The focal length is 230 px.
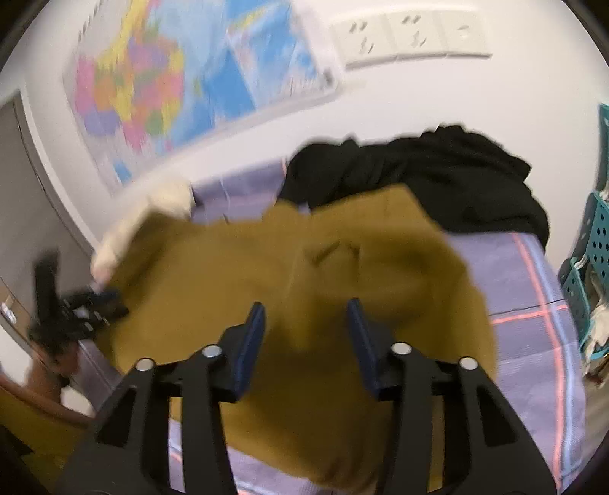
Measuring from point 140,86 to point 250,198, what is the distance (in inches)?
17.13

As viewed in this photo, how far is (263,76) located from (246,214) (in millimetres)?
259

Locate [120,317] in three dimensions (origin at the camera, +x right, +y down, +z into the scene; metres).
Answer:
(-0.248, 0.097, 0.226)

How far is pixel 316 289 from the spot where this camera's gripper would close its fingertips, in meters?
0.030

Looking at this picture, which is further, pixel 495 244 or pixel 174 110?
pixel 174 110

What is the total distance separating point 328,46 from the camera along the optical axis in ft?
0.900

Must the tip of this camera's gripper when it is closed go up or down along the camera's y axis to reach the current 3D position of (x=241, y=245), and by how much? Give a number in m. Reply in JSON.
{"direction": "up", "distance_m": 0.036}

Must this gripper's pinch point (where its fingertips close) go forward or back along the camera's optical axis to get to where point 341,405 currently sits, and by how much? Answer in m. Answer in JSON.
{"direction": "back", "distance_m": 0.025}

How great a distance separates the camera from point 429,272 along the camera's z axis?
0.469ft

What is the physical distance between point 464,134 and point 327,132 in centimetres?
23.7

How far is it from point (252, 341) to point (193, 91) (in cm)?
51.2

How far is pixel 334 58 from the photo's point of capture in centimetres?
28.8

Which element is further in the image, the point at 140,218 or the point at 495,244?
the point at 140,218

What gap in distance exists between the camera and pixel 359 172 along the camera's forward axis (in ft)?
0.929

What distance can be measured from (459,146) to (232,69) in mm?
413

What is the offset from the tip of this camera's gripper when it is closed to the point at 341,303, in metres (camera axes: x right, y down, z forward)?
(0.021, 0.002, 0.019)

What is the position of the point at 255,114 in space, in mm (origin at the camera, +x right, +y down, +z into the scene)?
(-97, -249, 392)

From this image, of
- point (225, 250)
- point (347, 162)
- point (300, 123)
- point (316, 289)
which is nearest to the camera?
point (316, 289)

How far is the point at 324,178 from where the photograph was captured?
0.979 feet

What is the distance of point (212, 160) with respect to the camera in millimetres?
491

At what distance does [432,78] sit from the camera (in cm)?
26.0

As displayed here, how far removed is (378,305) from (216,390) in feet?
0.366

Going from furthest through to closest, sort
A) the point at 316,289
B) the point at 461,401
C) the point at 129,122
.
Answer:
the point at 129,122 → the point at 316,289 → the point at 461,401

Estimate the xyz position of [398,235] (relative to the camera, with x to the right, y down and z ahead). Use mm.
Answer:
(67, -6, 163)

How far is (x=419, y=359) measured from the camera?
0.217 ft

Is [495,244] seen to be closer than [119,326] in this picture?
Yes

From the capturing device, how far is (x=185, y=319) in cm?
18.7
